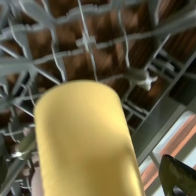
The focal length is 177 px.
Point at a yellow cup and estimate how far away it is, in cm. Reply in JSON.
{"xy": [82, 130], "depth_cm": 10.7}
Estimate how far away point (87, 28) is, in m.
0.20
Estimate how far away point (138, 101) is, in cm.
21.4
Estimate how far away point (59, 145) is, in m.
0.11
